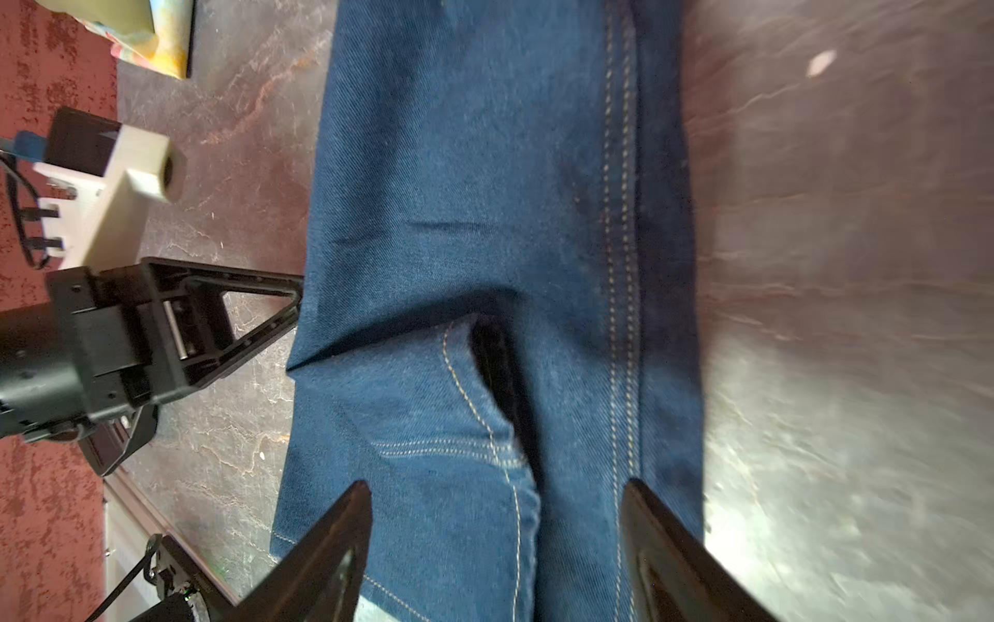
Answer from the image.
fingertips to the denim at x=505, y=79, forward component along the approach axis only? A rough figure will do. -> around 0.10 metres
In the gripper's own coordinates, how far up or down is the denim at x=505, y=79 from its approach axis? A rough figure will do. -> up 0.10 metres
